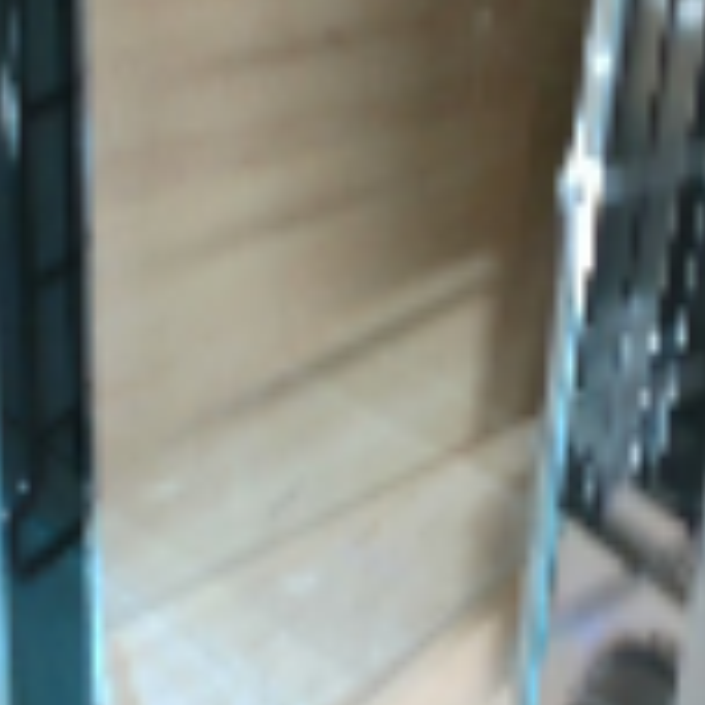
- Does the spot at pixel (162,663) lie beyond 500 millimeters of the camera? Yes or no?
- no
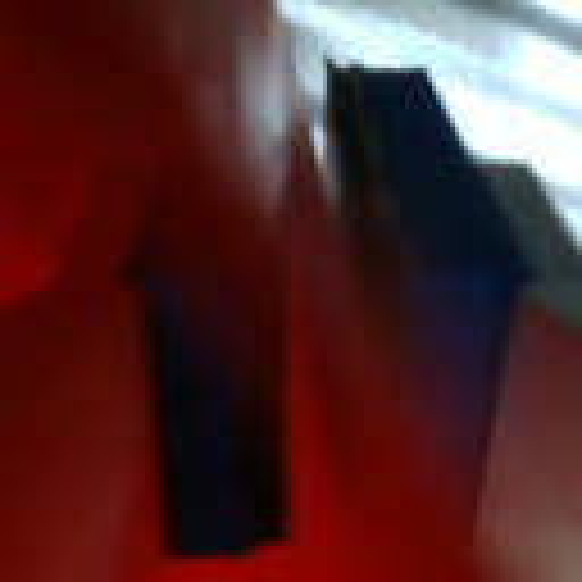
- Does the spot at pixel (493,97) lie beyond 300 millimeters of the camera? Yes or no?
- no
